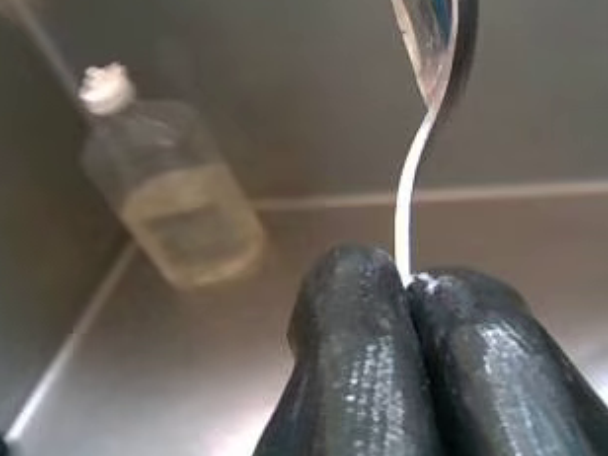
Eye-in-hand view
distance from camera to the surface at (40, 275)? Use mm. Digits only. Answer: 543
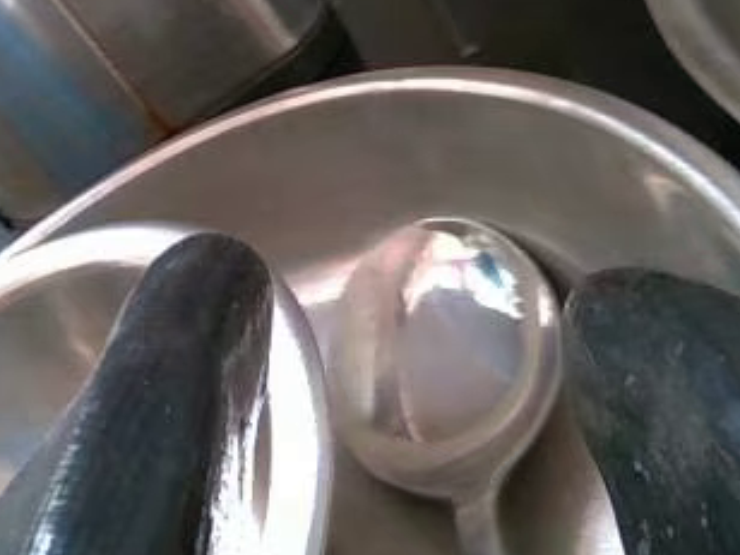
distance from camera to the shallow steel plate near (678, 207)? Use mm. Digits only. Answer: 137
